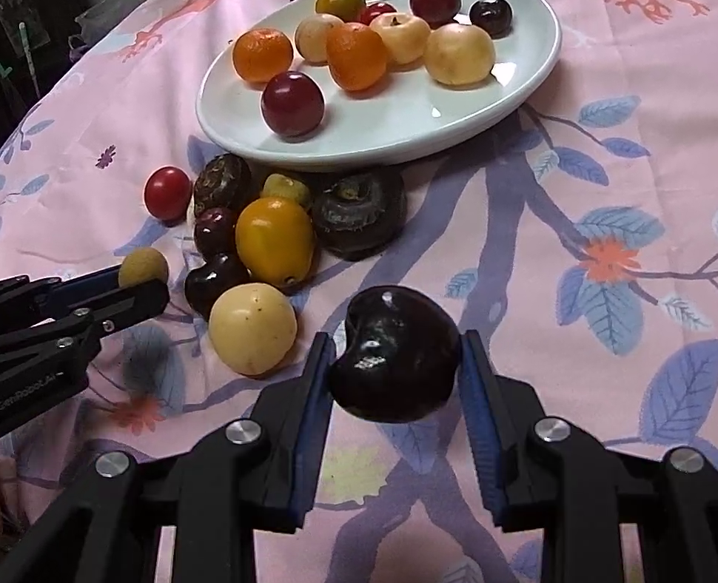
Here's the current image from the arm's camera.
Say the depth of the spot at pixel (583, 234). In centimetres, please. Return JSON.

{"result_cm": 18.8}

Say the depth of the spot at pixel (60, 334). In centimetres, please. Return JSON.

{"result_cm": 14.9}

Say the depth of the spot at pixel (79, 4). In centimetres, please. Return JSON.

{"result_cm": 127.6}

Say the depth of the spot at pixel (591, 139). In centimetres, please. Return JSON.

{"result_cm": 21.7}

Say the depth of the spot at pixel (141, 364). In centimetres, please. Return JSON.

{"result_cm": 21.6}

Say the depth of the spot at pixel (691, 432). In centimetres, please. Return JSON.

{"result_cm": 12.8}

